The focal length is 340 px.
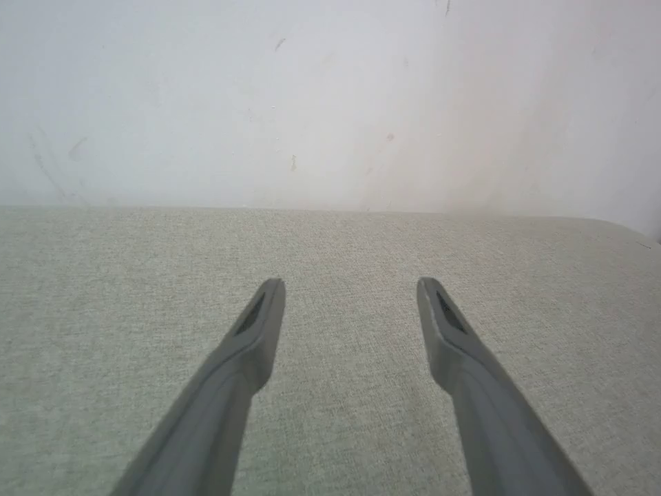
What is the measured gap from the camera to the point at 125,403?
0.15 m

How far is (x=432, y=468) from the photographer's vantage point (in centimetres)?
14.1

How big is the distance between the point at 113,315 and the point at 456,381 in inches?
7.45

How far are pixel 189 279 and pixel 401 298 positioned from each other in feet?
0.45

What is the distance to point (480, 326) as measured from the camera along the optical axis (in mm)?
212

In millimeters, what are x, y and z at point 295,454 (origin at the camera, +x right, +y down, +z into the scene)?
(-14, 85, 142)

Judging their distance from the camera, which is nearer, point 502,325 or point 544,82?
point 502,325

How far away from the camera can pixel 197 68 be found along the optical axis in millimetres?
343

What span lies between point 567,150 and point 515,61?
23.1 centimetres

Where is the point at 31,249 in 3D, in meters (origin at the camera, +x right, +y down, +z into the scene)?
(-0.197, 0.001, 0.235)

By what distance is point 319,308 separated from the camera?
20.8 centimetres

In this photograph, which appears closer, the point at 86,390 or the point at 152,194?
the point at 86,390

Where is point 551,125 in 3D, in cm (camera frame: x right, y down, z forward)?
(36.1, -20.1, 51.5)

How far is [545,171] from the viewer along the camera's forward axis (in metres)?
0.57

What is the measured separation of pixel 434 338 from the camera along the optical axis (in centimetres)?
7.9

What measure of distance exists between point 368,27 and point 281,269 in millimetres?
294

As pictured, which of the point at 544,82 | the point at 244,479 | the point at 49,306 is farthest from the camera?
the point at 544,82

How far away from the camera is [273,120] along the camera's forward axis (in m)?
0.39

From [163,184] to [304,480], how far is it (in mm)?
365

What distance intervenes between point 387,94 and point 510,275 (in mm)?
268

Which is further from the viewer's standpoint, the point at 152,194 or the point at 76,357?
the point at 152,194

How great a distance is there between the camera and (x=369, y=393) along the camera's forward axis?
16.5cm

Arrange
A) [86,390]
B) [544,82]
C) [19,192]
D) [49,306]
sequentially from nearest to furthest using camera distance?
[86,390]
[49,306]
[19,192]
[544,82]
